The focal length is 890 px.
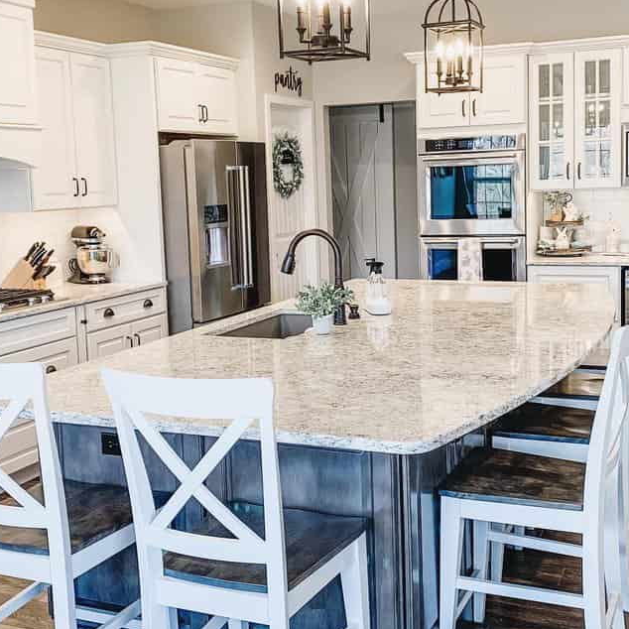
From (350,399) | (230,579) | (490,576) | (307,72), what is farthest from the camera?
(307,72)

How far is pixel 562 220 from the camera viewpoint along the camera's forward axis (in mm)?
6158

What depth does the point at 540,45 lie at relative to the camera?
5.81 meters

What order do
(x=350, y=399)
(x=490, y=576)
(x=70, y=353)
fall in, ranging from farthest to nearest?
1. (x=70, y=353)
2. (x=490, y=576)
3. (x=350, y=399)

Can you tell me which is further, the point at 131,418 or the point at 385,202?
the point at 385,202

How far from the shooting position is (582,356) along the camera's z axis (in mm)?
2925

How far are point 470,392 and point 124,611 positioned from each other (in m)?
1.13

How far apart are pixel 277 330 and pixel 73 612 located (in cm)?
197

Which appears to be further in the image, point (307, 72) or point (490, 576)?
point (307, 72)

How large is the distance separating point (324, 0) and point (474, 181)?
3.69m

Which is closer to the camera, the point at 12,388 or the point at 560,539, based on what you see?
the point at 12,388

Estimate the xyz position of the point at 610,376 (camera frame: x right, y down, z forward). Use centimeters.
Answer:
(78, 16, 233)

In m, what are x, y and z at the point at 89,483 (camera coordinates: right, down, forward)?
(-0.69, 0.52, 2.77)

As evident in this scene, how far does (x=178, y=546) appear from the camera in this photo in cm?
213

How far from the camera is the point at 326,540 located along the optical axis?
2239mm

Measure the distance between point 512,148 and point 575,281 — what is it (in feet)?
3.26

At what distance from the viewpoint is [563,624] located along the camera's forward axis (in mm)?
2955

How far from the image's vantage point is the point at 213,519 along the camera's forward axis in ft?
8.39

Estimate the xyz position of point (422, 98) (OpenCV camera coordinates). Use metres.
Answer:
(0.75, -1.51, 6.14)

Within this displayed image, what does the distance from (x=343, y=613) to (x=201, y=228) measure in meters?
3.50

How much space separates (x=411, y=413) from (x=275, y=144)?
15.2ft

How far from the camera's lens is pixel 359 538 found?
91.0 inches

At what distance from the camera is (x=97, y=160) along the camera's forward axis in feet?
17.9
